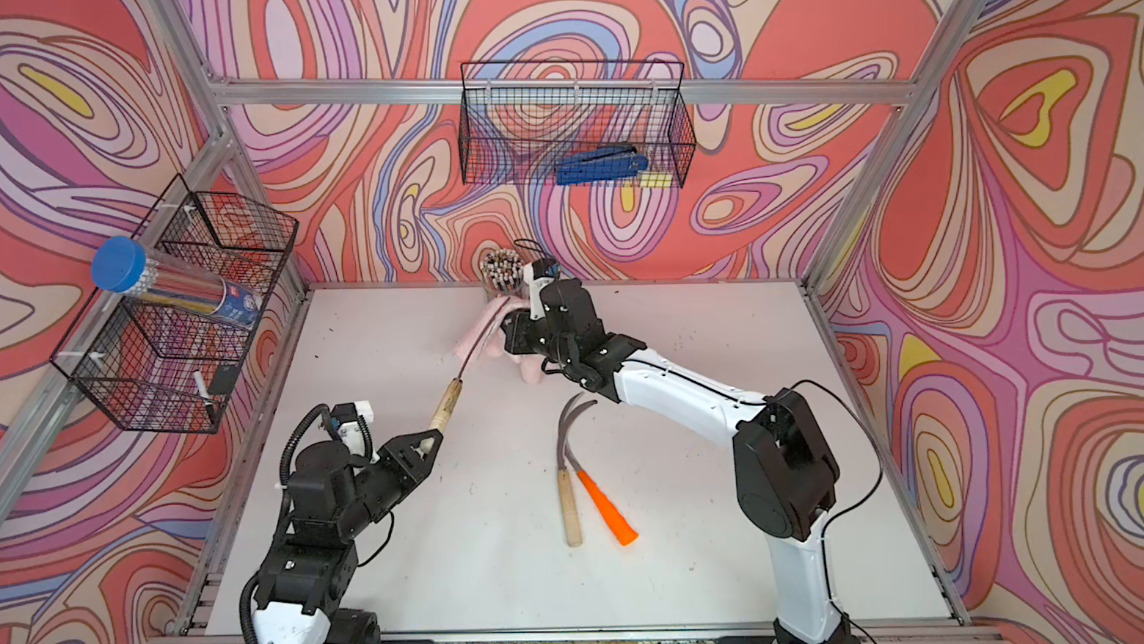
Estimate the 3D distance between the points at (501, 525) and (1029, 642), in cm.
74.7
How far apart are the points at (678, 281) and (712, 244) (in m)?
0.12
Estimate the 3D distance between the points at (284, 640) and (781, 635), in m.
0.58
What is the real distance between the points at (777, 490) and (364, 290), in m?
1.01
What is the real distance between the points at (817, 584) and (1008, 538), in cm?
38.7
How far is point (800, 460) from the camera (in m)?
0.55
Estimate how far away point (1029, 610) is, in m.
0.72
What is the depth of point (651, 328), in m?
1.14
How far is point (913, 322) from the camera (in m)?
0.94
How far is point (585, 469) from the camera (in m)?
0.94
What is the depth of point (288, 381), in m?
1.06
